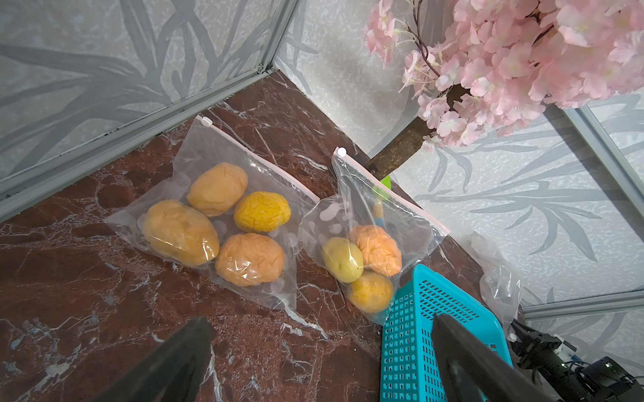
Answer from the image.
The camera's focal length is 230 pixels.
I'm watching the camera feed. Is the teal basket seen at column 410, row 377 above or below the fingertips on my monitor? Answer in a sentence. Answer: In the photo, the teal basket seen at column 410, row 377 is below the fingertips.
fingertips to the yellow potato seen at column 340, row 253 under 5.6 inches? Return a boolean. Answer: False
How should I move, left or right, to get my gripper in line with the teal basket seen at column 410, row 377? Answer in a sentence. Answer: Relative to the end effector, the teal basket seen at column 410, row 377 falls on the right.
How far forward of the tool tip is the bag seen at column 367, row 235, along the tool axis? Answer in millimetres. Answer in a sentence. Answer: The approach depth from the fingertips to the bag seen at column 367, row 235 is about 244 millimetres.
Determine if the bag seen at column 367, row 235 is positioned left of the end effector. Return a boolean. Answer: False
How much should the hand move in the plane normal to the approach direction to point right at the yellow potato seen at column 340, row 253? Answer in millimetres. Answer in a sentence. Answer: The sideways and vertical offset from the gripper's axis to the yellow potato seen at column 340, row 253 is 32 millimetres right and 140 millimetres down.
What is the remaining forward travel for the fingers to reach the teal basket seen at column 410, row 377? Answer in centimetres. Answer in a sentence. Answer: Looking down the gripper's axis, the fingertips are behind the teal basket seen at column 410, row 377 by 11 centimetres.
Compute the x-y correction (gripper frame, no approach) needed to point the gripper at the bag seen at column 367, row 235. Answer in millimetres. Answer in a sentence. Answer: The alignment correction needed for the bag seen at column 367, row 235 in the tool frame is 78 millimetres right and 128 millimetres down.
